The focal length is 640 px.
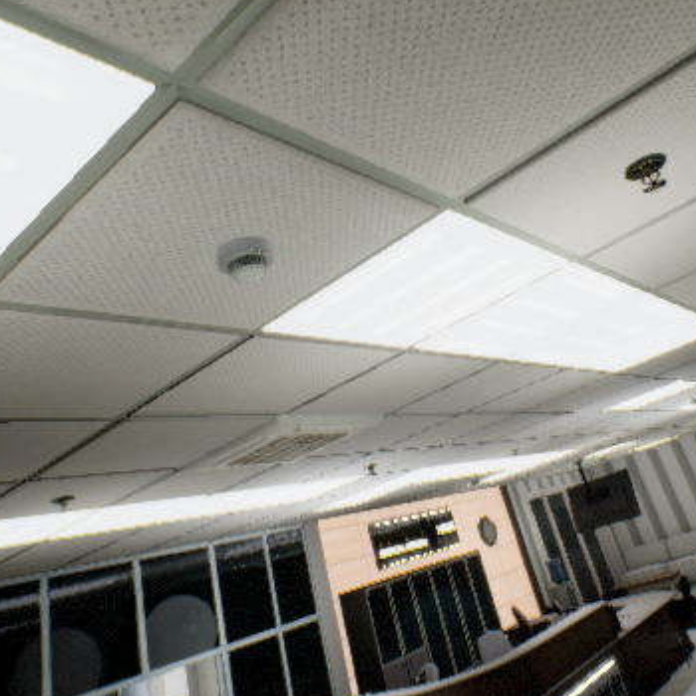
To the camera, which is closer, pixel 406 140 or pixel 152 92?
pixel 152 92

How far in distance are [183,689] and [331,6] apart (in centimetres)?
1642

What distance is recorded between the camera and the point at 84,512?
16.6 ft

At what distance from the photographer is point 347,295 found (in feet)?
8.00

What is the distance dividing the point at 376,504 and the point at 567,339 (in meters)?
7.40

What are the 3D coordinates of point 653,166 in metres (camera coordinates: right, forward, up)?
(1.02, 1.98, 0.61)

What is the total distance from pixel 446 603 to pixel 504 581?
9.37 ft

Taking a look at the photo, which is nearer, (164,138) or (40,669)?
(164,138)

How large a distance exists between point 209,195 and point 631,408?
7786 mm

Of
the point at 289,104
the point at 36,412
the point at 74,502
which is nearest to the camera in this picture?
the point at 289,104

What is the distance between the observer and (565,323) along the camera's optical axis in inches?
142

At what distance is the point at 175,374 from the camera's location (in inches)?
110

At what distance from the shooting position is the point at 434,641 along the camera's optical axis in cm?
1075

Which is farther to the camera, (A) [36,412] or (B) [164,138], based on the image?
(A) [36,412]

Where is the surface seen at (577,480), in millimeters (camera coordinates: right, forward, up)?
(6373, 17965, -3505)

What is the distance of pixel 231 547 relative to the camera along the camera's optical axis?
9.44 meters

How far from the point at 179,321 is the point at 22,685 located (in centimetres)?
648

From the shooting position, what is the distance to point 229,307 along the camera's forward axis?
2.29 metres

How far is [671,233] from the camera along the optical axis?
267 cm

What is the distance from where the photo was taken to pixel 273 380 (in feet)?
10.6

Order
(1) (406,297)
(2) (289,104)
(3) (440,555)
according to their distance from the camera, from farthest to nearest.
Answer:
(3) (440,555) > (1) (406,297) > (2) (289,104)

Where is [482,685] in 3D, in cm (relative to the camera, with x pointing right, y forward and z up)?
(139, 700, -332)

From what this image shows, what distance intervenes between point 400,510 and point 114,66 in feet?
38.2
